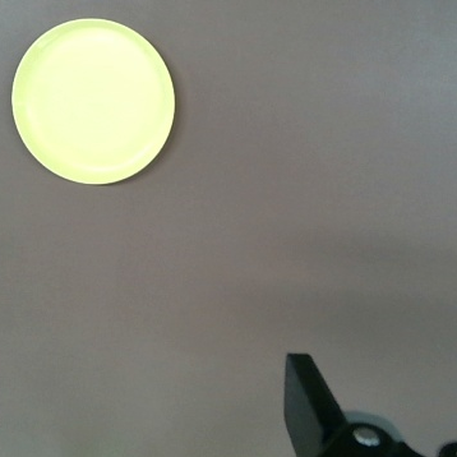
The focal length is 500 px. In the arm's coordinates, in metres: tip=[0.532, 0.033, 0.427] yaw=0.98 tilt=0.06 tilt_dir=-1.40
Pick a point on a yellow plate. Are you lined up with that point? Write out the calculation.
Yellow plate: pixel (93, 95)
Going straight down, the gripper lands at: (181, 179)
Gap right in the image ~ -0.100 m
Gap up in the image ~ 0.099 m
Image right, in the arm's axes = (cos(yaw), sin(yaw)) = (cos(0.98), sin(0.98)) = (0.557, 0.830)
Image up, in the arm's axes = (-sin(yaw), cos(yaw)) = (-0.830, 0.557)
Move = gap right * image right + gap up * image up = -0.100 * (0.557, 0.830) + 0.099 * (-0.830, 0.557) = (-0.138, -0.028) m
Goal = tip + move = (0.532, 0.033) + (-0.138, -0.028) = (0.394, 0.005) m
Length of the move = sqrt((-0.138)**2 + (-0.028)**2) = 0.141 m
Lined up (within 0.02 m)? 0.141 >= 0.02, so no
